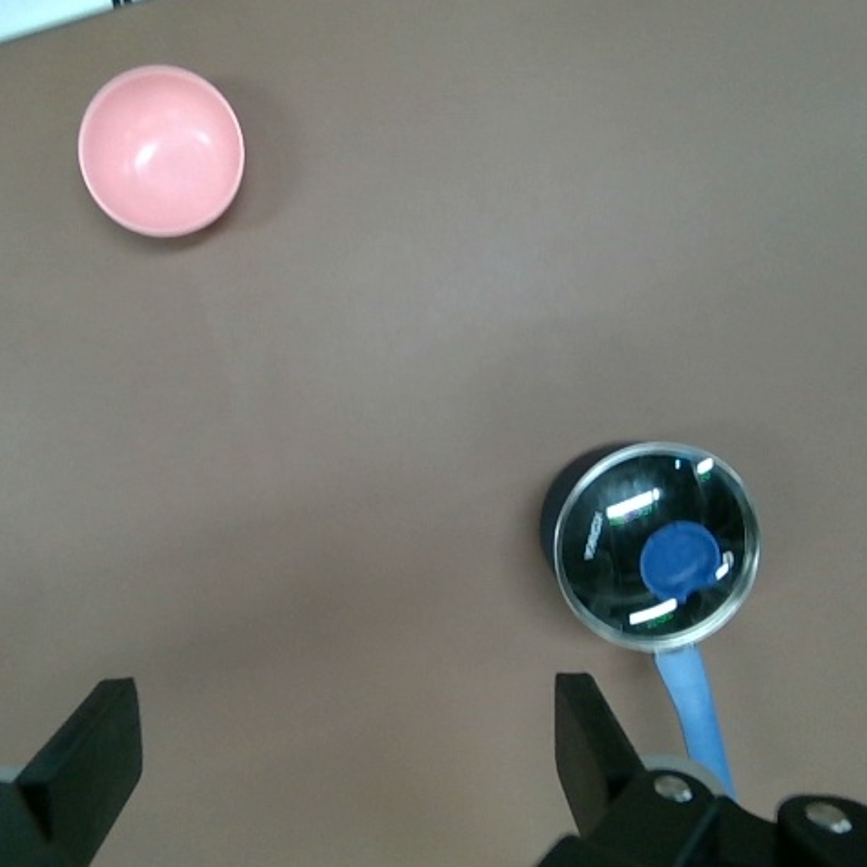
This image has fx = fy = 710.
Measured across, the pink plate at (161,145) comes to 0.137m.
